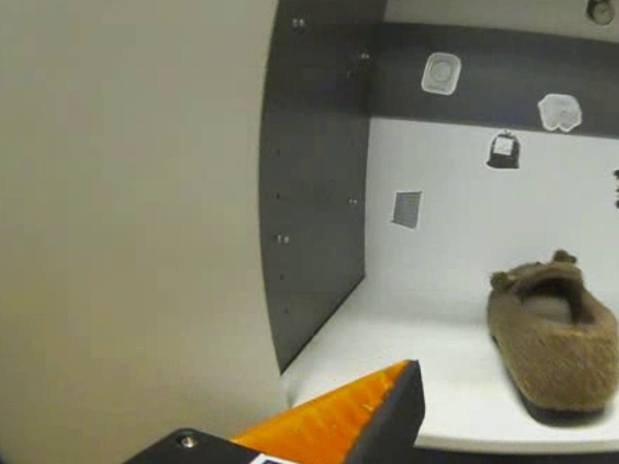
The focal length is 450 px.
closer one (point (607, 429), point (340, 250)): Point (607, 429)
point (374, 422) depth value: 116 millimetres
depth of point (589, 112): 369 millimetres
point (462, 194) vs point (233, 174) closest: Point (233, 174)
